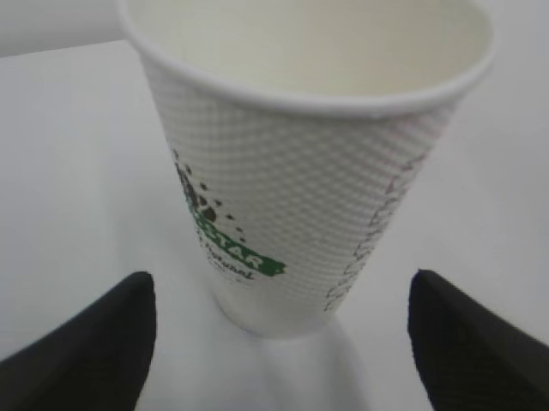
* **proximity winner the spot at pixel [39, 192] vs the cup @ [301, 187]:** the cup @ [301, 187]
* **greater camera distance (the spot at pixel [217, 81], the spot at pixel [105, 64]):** the spot at pixel [105, 64]
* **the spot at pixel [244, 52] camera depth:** 14.0 cm
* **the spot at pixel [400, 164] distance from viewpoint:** 8.9 cm
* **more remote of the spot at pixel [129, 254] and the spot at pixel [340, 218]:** the spot at pixel [129, 254]
